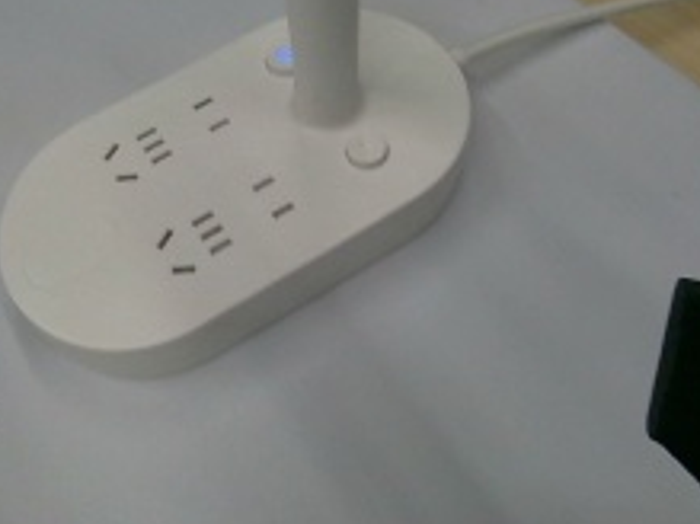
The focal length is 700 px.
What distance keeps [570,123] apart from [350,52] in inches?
4.16

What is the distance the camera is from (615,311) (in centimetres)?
24.7

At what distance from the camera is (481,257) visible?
0.257m

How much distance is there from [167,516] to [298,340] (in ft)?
0.235

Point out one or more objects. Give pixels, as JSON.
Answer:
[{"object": "white cord", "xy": [624, 7]}]

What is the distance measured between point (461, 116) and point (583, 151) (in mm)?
57

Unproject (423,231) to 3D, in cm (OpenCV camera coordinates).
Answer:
(2.6, -1.1, 26.2)

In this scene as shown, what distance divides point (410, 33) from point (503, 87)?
4.9 centimetres

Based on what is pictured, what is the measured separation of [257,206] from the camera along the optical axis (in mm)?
233

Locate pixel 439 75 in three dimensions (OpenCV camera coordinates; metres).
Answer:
(0.032, -0.068, 0.259)

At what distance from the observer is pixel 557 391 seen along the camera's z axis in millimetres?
235

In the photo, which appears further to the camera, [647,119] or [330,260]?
[647,119]

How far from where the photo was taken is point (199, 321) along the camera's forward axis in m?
0.215

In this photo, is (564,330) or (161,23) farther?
(161,23)

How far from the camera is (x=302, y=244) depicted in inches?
8.94

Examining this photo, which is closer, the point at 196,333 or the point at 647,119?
the point at 196,333

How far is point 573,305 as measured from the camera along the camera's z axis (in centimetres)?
24.8

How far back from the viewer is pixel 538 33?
0.297 m
